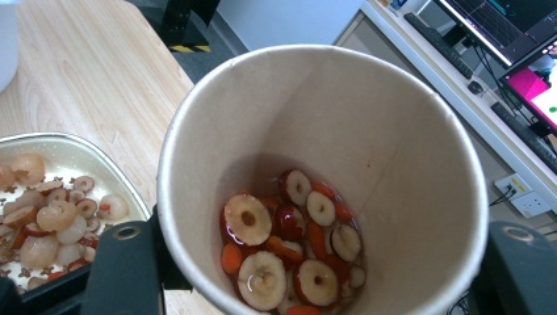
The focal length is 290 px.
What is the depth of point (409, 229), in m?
0.090
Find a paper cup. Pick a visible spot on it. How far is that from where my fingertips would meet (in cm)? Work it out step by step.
Where the fingertips would meet: pixel (300, 173), depth ~ 11.2 cm
Paper cup: pixel (310, 108), depth ~ 11.3 cm
Ahead = object depth - fingertip depth = 11.3 - 11.2 = 0.1 cm
Right of the fingertips ~ 0.4 cm
Down from the fingertips ~ -2.6 cm
Straight-line distance = sqrt(ahead**2 + right**2 + down**2) = sqrt(0.1**2 + 0.4**2 + (-2.6)**2) = 2.6 cm
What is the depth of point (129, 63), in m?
0.483
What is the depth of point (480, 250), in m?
0.060
